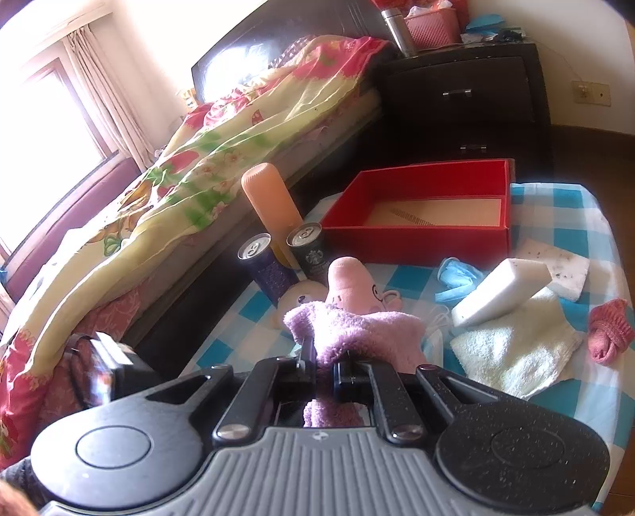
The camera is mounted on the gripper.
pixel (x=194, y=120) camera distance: 51.3 in
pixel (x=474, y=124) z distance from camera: 28.0 in
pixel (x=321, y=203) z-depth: 25.8 in
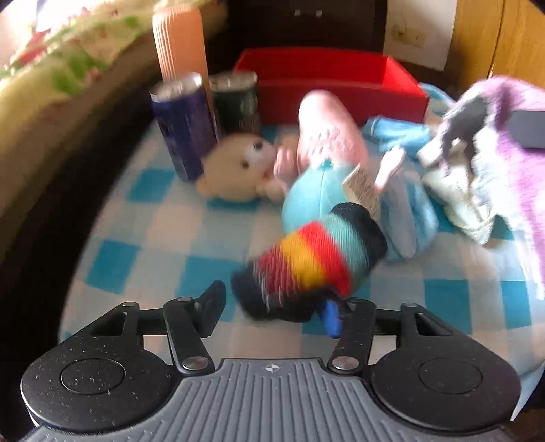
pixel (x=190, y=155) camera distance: 9.1 in
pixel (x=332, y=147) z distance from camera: 7.1 in
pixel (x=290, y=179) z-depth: 8.4 in
